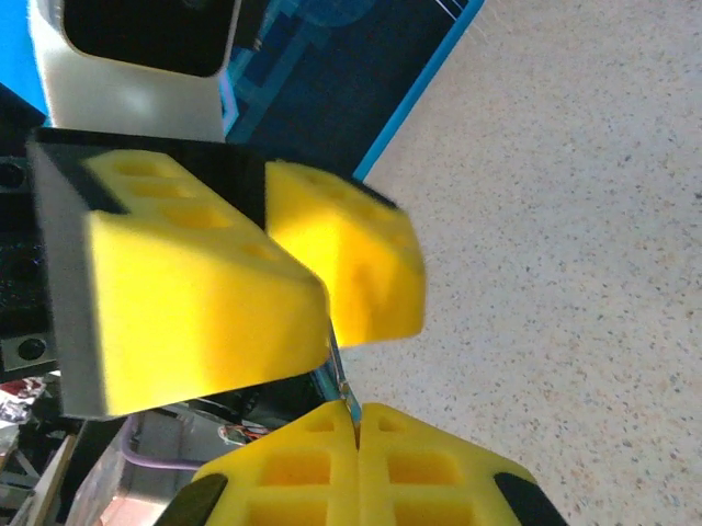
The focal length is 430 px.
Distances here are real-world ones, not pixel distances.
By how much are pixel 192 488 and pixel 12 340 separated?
0.080 metres

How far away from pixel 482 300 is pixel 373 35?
504 mm

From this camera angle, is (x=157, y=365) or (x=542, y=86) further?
(x=542, y=86)

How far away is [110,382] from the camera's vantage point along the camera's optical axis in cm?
6.7

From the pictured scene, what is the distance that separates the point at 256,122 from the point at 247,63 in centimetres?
8.4

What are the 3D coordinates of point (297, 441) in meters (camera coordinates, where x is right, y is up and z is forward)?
(-0.009, -0.030, 0.074)

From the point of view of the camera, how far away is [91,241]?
63 mm

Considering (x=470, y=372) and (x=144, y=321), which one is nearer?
(x=144, y=321)

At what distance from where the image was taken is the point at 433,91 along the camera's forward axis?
61.8 centimetres

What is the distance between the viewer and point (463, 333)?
1.161 feet

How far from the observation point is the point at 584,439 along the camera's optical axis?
9.57 inches

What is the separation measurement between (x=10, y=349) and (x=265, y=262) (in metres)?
0.087

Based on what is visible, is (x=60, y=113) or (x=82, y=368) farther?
(x=60, y=113)

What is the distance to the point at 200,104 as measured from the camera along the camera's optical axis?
0.130m

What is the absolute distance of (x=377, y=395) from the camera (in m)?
0.403

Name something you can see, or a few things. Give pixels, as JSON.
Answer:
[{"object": "thin dark metal key", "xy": [340, 373]}]

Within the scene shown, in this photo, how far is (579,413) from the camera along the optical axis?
0.251 meters

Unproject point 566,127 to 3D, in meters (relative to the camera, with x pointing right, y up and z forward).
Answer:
(0.187, 0.122, 0.372)
